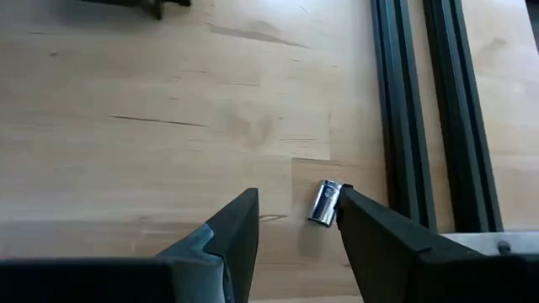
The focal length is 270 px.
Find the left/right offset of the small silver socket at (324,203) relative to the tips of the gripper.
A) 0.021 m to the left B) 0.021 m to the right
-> B
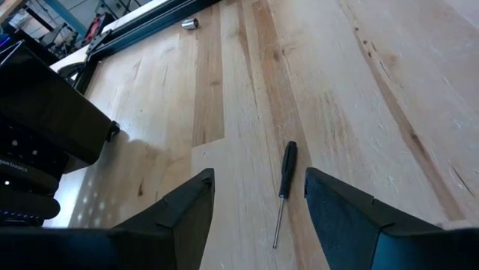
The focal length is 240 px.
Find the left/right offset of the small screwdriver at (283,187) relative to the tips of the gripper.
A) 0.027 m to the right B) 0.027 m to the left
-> A
